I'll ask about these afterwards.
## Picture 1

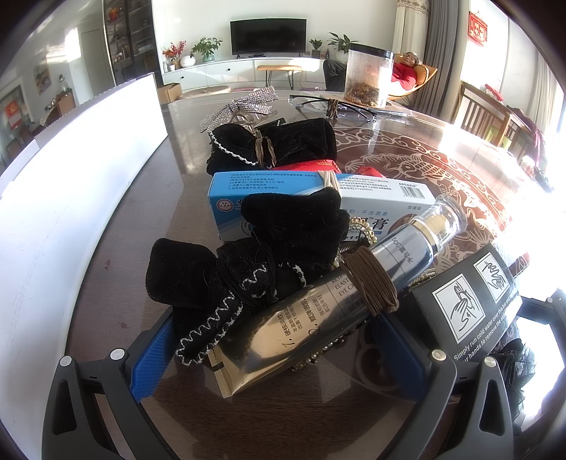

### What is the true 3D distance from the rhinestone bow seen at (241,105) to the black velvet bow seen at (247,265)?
Roughly 15.9 cm

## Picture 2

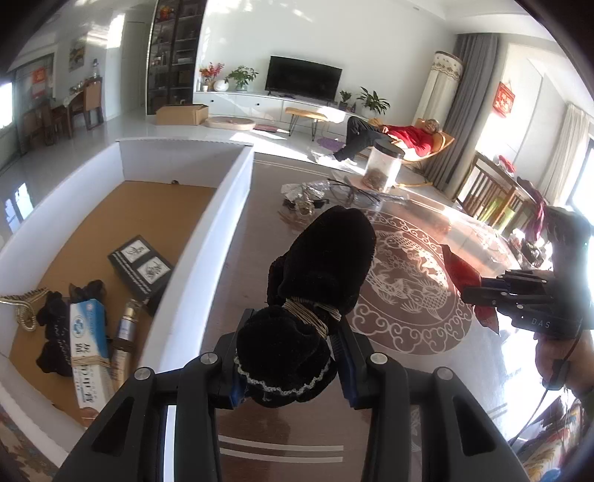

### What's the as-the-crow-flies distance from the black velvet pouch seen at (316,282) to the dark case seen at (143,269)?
Roughly 22.3 cm

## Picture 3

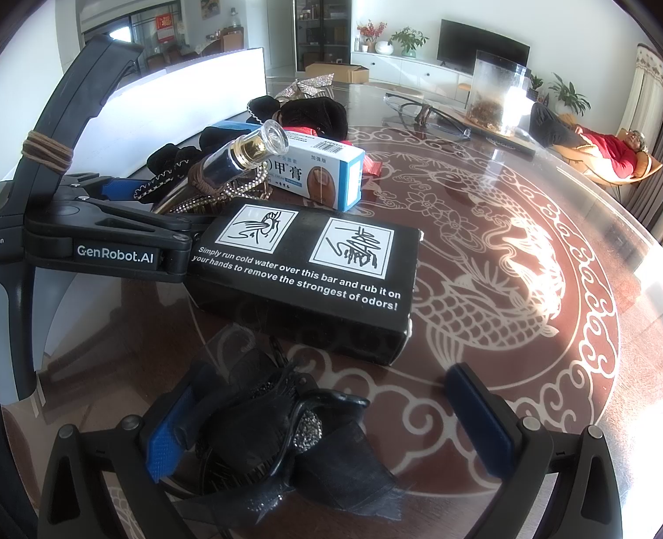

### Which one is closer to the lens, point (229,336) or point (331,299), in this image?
Point (331,299)

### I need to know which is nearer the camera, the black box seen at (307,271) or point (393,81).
The black box seen at (307,271)

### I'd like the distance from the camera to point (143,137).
Roughly 18.9 cm

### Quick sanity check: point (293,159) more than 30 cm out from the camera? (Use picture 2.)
Yes

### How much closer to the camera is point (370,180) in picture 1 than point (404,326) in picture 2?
17.4 cm

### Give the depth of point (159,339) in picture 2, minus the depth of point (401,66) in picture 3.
-181.9 cm

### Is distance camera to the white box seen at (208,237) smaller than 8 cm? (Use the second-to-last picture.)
No

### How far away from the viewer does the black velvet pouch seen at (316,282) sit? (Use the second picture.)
Roughly 10.8 cm

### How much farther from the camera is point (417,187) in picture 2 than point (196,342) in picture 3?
198.9 cm

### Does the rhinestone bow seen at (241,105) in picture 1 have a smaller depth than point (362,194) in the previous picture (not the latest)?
Yes

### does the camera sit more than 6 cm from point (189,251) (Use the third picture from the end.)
Yes

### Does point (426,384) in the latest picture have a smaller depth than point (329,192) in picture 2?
Yes

